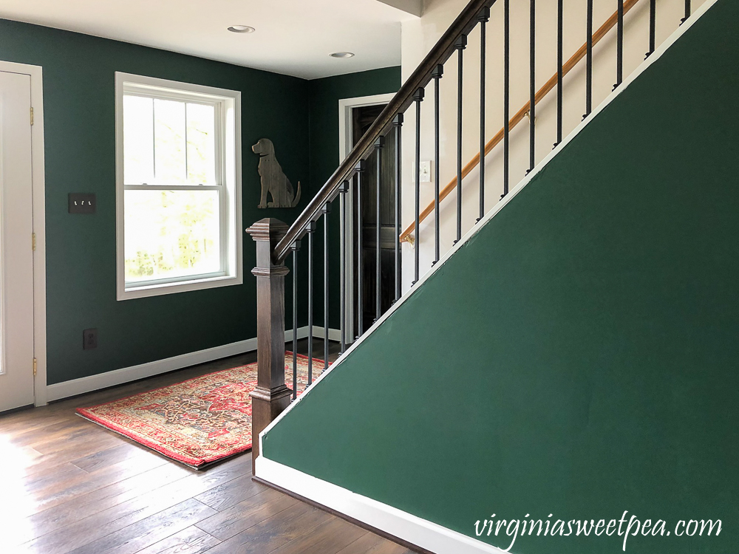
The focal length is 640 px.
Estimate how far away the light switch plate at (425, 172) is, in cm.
360.0
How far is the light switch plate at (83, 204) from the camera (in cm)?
402.0
